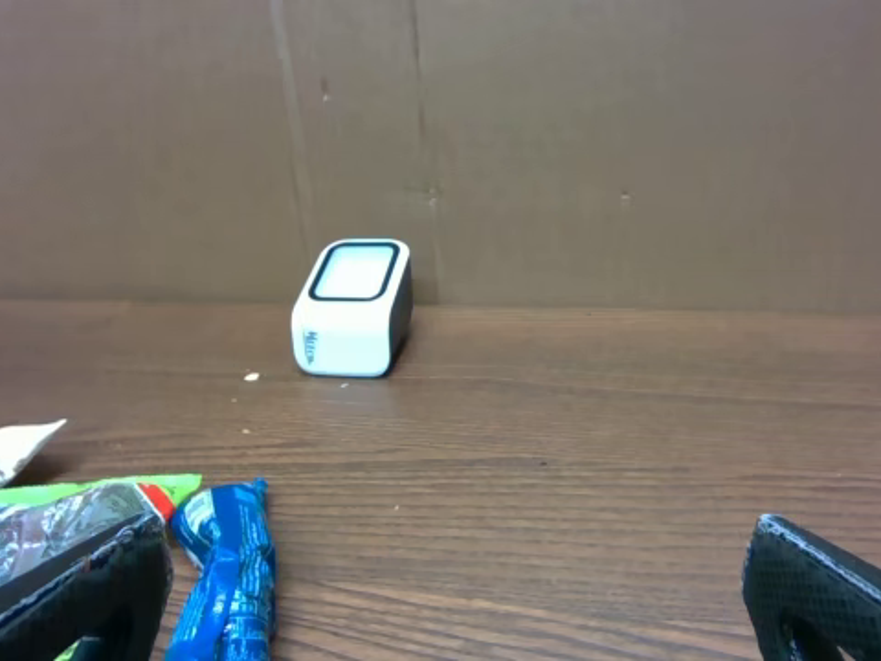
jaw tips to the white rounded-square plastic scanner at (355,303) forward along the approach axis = 16.0 in
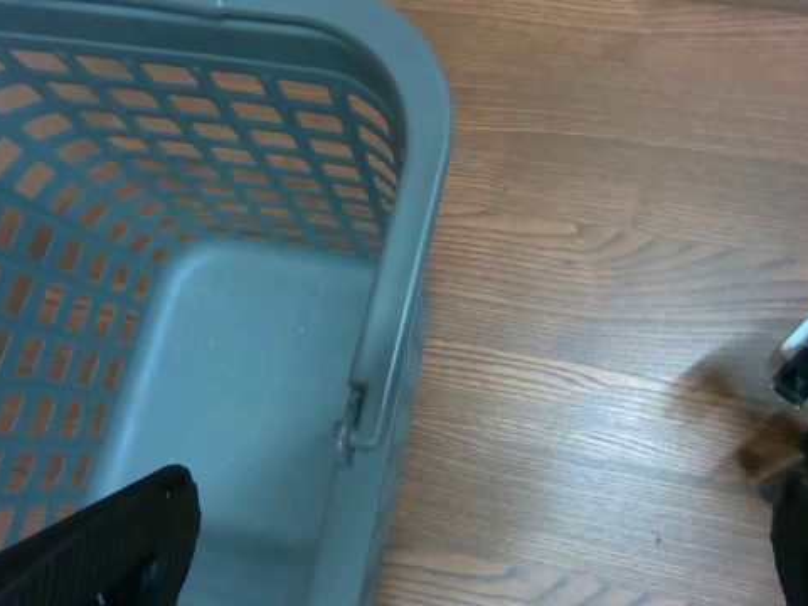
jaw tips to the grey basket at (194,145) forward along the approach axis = 10.3 in
